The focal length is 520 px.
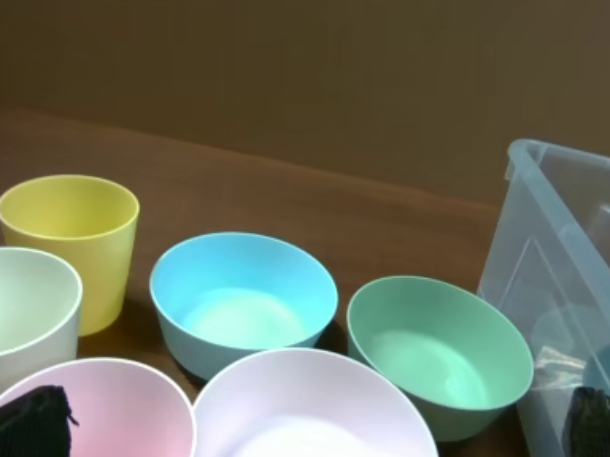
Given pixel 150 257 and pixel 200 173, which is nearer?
pixel 150 257

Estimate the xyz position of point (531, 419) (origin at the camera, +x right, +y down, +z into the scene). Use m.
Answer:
(0.139, 0.117, 0.310)

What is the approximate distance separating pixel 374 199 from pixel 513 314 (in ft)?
0.846

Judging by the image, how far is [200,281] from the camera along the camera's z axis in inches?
14.73

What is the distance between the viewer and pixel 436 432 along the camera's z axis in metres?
0.285

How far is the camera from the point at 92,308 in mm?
318

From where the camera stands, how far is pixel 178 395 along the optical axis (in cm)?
20.3

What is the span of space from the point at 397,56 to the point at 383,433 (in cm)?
41.4

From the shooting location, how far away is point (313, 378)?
0.946 ft

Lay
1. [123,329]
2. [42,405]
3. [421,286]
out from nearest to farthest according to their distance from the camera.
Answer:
1. [42,405]
2. [123,329]
3. [421,286]

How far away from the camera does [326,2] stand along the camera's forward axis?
1.765 ft

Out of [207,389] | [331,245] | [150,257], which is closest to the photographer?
[207,389]

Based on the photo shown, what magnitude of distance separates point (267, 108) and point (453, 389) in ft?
1.258

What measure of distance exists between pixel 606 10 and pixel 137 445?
570 millimetres

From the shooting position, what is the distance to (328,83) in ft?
1.895

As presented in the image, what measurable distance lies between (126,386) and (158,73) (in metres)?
0.460

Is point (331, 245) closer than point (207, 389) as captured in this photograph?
No

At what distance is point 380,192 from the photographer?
1.958ft

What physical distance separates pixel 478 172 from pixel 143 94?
0.405 m

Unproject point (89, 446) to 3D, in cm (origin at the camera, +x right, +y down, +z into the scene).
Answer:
(-9.2, 9.4, 22.2)

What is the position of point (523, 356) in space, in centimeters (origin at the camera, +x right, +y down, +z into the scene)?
(13.8, 8.1, 32.0)

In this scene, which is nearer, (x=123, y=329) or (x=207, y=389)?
(x=207, y=389)

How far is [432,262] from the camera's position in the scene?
487 millimetres
